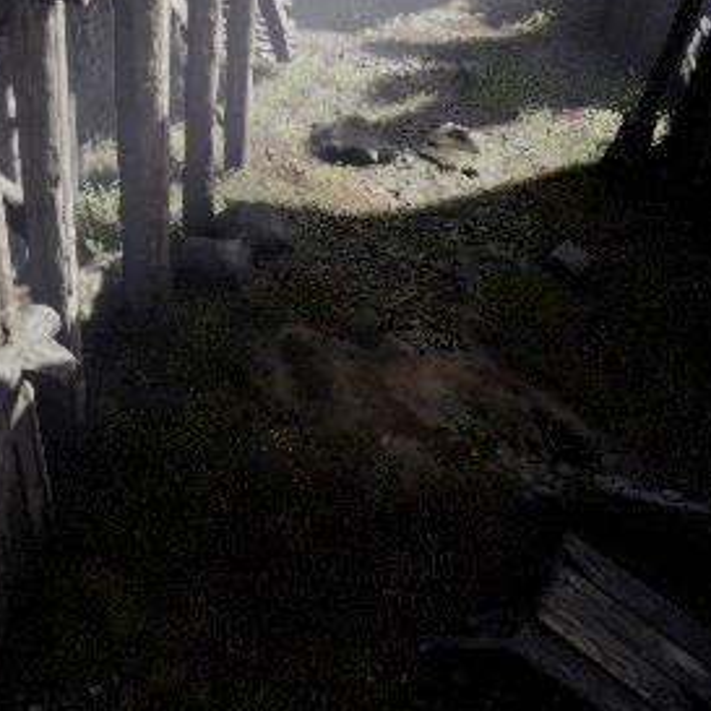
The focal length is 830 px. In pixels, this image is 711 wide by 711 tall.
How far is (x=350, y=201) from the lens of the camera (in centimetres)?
1482

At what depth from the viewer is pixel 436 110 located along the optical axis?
721 inches

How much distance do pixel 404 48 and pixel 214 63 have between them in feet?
34.9

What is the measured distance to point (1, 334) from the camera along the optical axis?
5951 mm

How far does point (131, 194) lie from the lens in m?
9.56

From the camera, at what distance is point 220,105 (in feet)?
54.5

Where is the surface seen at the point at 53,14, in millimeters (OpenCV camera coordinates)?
(-2403, -2675, 6495)

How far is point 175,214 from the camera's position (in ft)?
43.4

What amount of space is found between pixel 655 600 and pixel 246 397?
16.7ft

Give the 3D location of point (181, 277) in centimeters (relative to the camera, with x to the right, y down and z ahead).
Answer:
(-258, -112, 1198)

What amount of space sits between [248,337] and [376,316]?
7.04 feet

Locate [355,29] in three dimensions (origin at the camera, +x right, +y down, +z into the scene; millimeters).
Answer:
(-109, -7969, 20900)

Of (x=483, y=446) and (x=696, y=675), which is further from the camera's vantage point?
(x=483, y=446)

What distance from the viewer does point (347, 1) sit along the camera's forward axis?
21.5 meters

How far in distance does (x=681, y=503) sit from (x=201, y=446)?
5317 millimetres

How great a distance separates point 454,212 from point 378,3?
10415mm

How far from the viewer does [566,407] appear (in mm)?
11789

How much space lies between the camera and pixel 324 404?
412 inches

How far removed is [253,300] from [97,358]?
2.32 m
